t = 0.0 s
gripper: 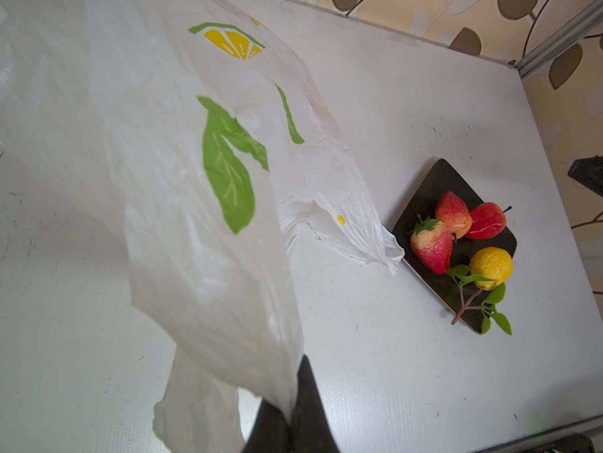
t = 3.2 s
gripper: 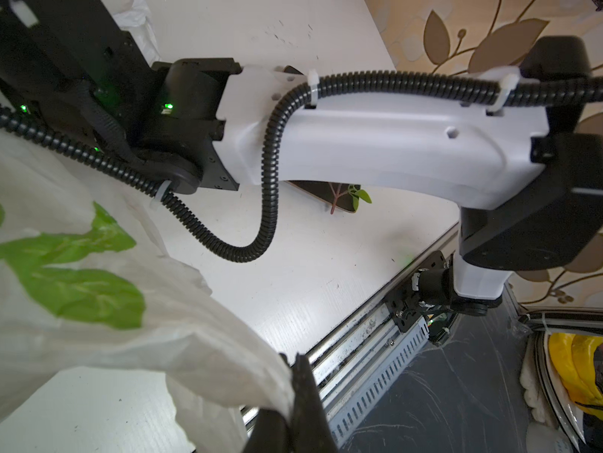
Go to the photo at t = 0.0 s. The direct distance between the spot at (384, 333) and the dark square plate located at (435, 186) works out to 242 mm.
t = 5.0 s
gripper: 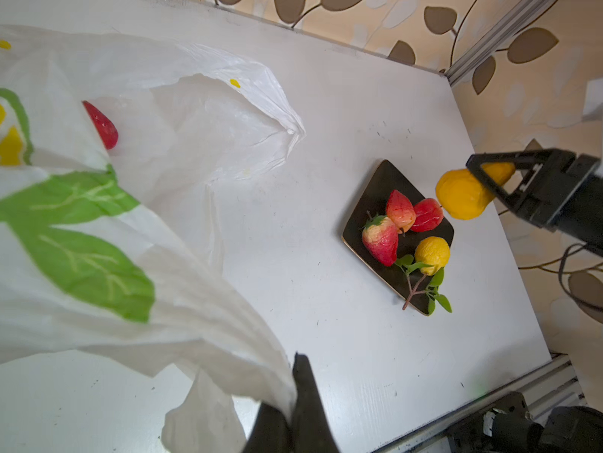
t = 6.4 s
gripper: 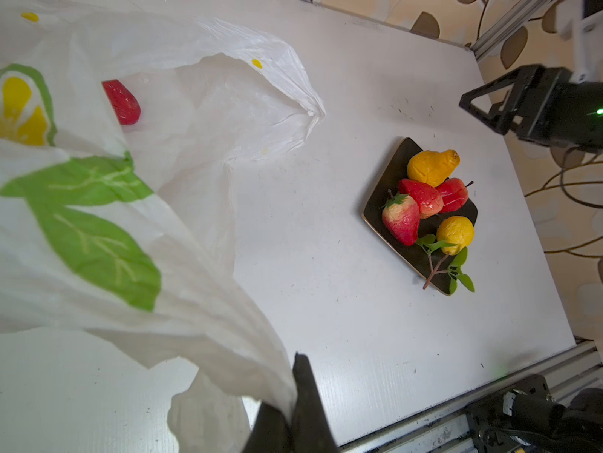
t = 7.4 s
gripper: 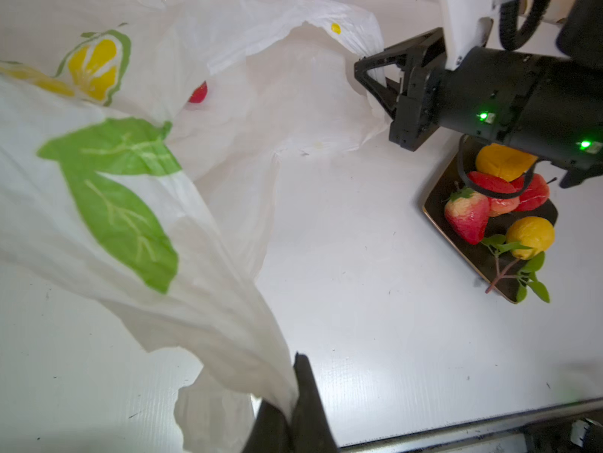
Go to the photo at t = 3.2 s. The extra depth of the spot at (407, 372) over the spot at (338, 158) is 305 mm.
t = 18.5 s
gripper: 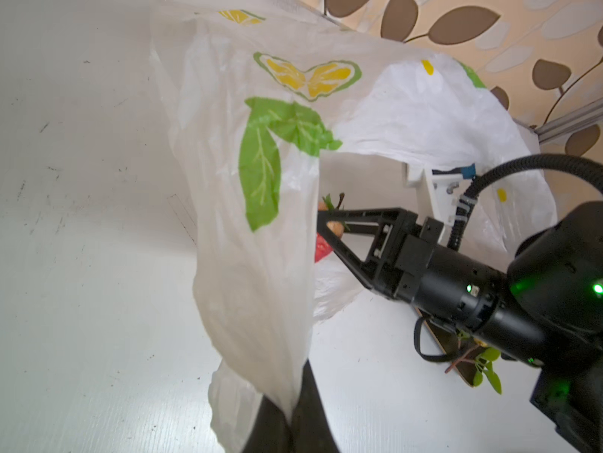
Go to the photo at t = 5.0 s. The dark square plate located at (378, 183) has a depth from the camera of 465 mm.
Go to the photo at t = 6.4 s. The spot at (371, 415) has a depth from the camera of 341 mm.
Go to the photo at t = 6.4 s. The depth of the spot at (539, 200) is 639 mm.
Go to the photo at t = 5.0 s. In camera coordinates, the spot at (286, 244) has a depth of 377 mm.
